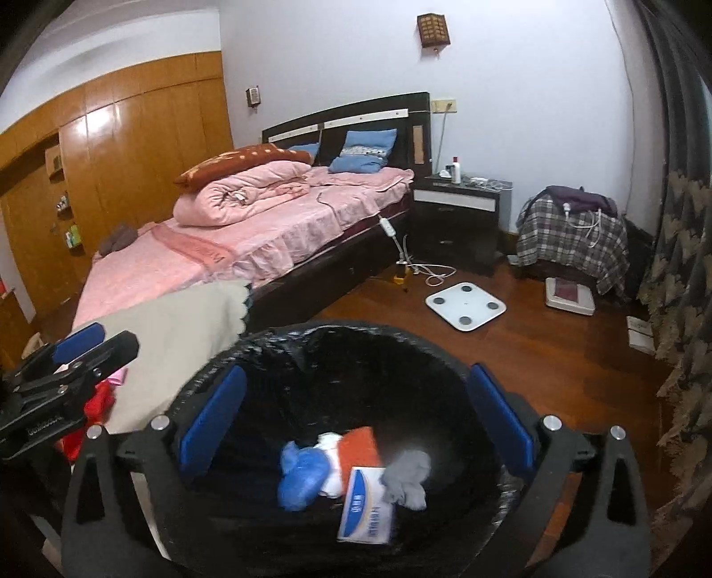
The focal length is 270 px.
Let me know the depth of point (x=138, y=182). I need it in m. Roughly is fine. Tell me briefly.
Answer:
About 2.2 meters from the camera.
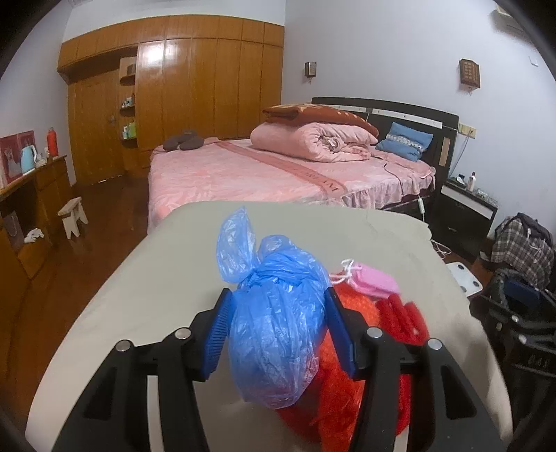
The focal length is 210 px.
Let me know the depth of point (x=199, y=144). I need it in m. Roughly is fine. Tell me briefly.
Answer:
About 1.5 meters from the camera.
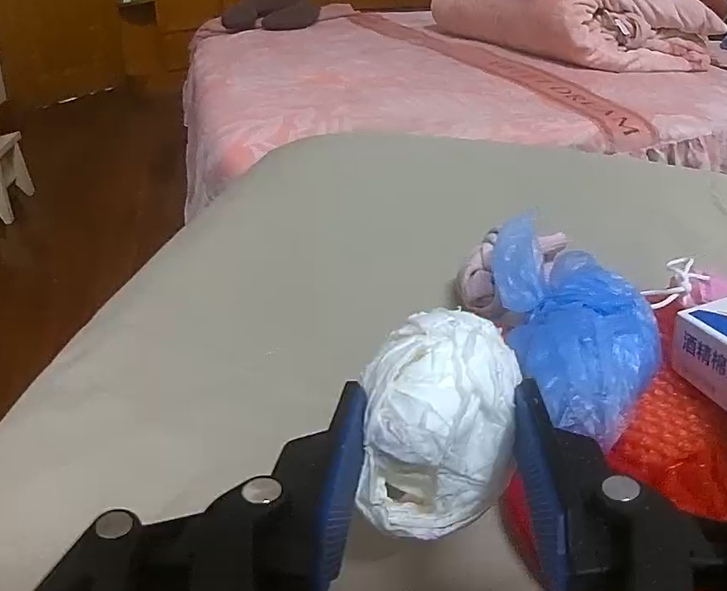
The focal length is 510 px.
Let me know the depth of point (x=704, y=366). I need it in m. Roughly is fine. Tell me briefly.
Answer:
About 0.2 meters from the camera.
